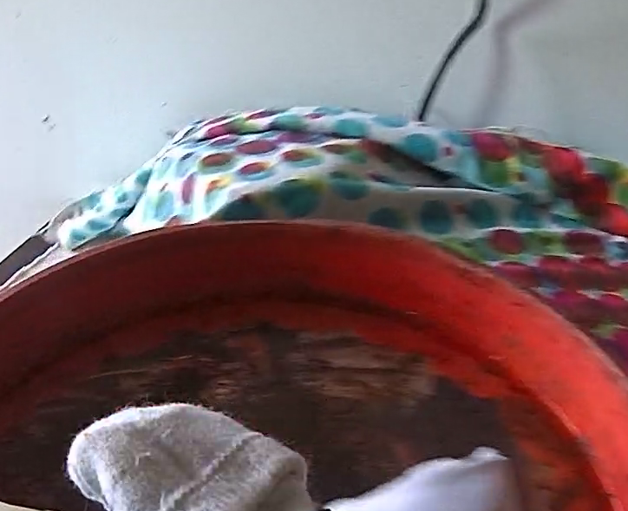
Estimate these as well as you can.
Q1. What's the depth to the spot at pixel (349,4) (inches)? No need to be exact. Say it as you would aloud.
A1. Fifteen inches

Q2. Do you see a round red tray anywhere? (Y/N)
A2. Y

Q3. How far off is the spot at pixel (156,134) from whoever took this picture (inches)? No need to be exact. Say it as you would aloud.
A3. Twenty-one inches

